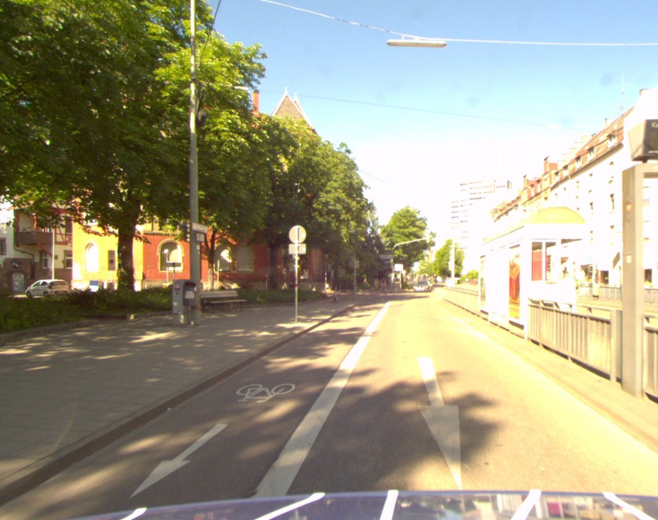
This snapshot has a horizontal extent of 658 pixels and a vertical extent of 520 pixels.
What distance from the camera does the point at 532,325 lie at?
8.09m

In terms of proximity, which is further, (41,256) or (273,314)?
(41,256)

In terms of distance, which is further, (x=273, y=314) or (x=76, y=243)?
(x=76, y=243)

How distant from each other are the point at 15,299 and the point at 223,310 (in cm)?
679

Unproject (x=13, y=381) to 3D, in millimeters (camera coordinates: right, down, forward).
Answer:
(-4488, 1789, 6872)

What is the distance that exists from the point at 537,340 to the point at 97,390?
7463mm

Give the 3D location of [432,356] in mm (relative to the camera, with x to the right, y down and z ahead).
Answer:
(2223, 2024, 8505)

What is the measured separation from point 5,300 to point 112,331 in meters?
3.45

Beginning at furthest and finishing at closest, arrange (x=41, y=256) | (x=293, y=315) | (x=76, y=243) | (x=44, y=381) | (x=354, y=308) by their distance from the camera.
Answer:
(x=41, y=256) > (x=76, y=243) > (x=354, y=308) > (x=293, y=315) > (x=44, y=381)

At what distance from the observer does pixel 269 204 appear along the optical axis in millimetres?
21374

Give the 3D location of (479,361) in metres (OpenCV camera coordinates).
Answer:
(2.99, 1.98, 7.76)

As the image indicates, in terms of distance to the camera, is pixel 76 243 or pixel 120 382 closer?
pixel 120 382

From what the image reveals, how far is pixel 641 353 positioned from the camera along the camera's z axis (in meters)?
4.14

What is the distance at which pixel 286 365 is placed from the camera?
27.3 feet

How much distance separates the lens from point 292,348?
34.0 feet

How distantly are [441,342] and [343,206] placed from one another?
50.9 ft

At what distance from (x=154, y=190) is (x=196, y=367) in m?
9.67

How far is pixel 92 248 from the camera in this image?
41062 mm

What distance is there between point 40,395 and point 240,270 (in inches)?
1412

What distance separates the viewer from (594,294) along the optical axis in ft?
81.3

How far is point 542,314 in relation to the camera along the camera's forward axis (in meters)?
7.53

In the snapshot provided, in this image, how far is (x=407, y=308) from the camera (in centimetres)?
2199

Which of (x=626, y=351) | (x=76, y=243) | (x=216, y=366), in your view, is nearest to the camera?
(x=626, y=351)
